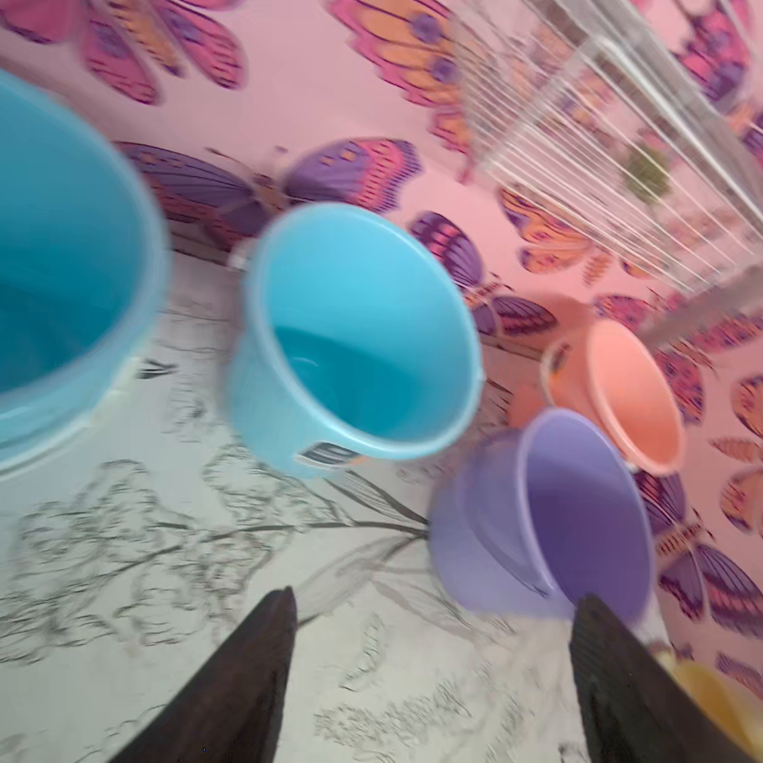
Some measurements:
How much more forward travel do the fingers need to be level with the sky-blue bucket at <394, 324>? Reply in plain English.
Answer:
Moving straight along its axis, the tool tip reaches the level of the sky-blue bucket at <394, 324> after 35.4 centimeters.
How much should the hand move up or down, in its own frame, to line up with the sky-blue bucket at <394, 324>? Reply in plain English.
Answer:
The up/down offset of the sky-blue bucket at <394, 324> from the tool axis, in gripper coordinates, is 6.9 centimeters down.
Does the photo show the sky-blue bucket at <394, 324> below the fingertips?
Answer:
No.
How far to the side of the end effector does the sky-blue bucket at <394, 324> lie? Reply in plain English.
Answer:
The sideways correction needed to align the end effector with the sky-blue bucket at <394, 324> is 4.2 centimeters to the left.
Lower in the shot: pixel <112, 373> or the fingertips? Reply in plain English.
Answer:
In the shot, the fingertips appear lower than pixel <112, 373>.
